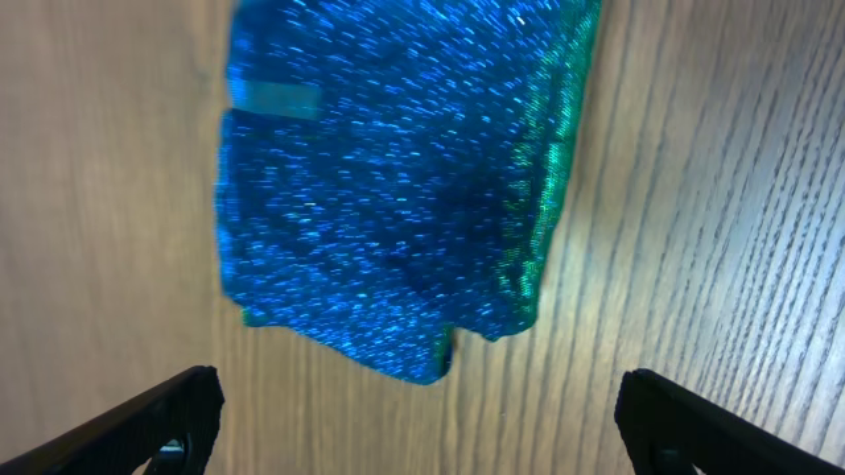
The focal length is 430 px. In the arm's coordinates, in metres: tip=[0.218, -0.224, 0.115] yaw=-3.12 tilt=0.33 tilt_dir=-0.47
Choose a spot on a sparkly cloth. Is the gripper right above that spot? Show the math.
Sparkly cloth: pixel (400, 124)
Where the gripper would land: (488, 250)
Gap right in the image ≈ -0.044 m
Gap up in the image ≈ 0.055 m
Image right, in the arm's axes = (cos(yaw), sin(yaw)) = (cos(-3.12), sin(-3.12)) = (-1.000, -0.022)
Image up, in the arm's axes = (-sin(yaw), cos(yaw)) = (0.022, -1.000)
Move = gap right × image right + gap up × image up = -0.044 × (-1.000, -0.022) + 0.055 × (0.022, -1.000) = (0.045, -0.054) m
New position = tip + move = (0.218, -0.224) + (0.045, -0.054) = (0.263, -0.278) m
Length of the move = √(0.045² + (-0.054)²) = 0.070 m
Lined up (within 0.02 m)? 0.070 ≥ 0.02, so no
